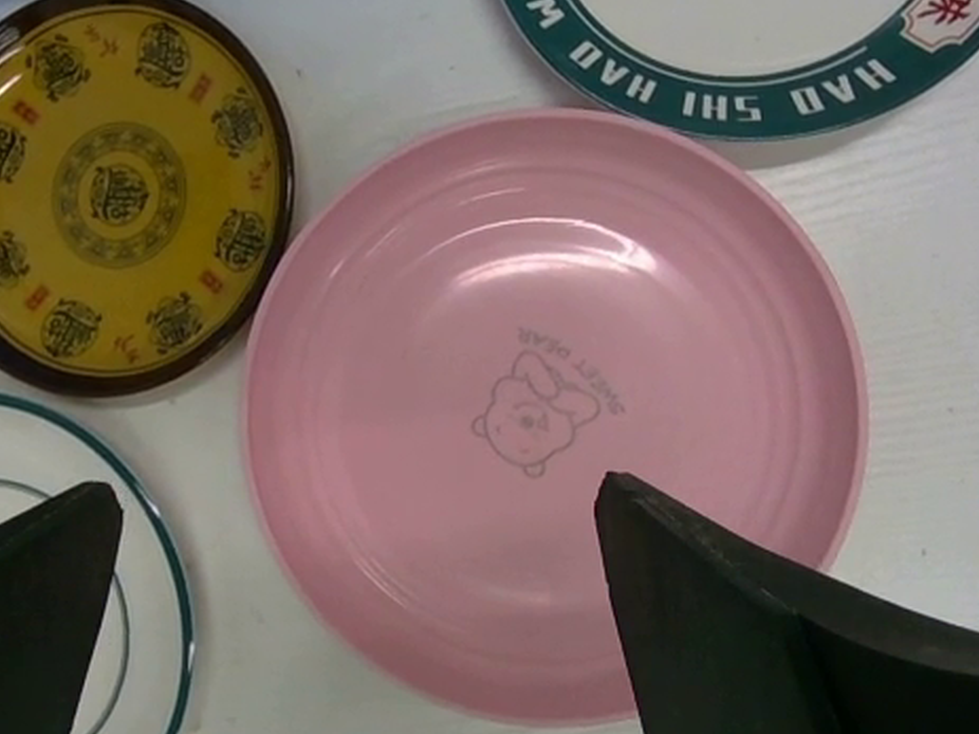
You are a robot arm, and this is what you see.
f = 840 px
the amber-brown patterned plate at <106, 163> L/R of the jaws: left
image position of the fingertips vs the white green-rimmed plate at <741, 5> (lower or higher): lower
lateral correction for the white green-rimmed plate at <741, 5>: right
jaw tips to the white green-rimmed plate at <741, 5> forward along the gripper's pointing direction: 20.3 centimetres
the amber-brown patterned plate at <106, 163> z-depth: 32.3 centimetres
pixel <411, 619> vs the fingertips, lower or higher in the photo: lower
